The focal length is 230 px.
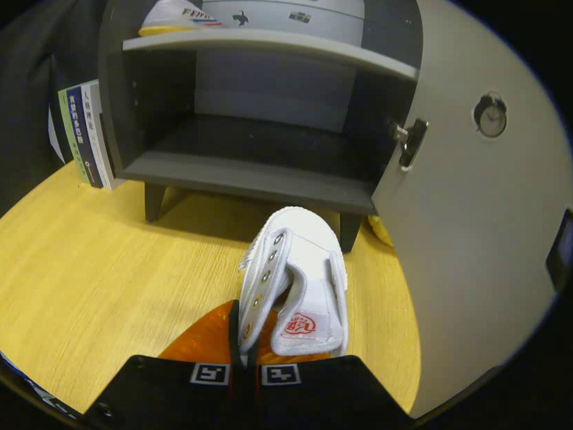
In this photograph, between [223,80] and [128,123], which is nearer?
[128,123]

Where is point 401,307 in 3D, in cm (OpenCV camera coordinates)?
(18.0, 15.6, 28.6)

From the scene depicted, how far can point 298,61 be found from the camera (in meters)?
0.376

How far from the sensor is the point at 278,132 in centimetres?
41.6

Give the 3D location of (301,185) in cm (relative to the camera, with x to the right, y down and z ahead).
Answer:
(1.9, -4.3, 28.4)

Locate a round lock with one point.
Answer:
(490,117)

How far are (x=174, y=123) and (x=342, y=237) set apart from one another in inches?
14.99

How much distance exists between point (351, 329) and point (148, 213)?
0.356 m

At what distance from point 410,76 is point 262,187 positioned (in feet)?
0.717

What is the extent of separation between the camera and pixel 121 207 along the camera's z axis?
0.331 meters

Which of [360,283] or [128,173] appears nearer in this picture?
[128,173]

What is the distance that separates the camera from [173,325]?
21.9 centimetres

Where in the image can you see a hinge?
(411, 142)

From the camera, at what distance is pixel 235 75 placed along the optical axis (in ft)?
1.318

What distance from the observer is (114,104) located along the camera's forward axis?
0.180m

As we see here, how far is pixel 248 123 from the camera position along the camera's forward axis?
1.420 ft

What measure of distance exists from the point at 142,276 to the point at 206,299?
99mm

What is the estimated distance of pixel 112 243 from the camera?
277mm
